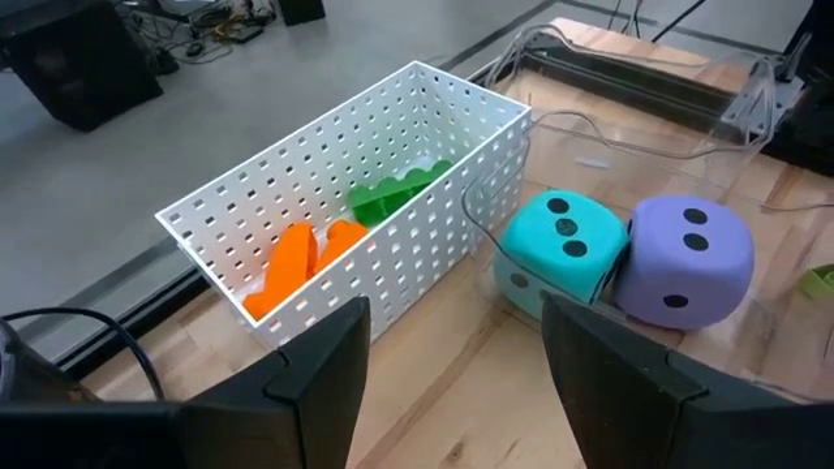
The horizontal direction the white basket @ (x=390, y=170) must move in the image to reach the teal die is right.
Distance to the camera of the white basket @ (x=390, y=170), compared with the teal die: farther.
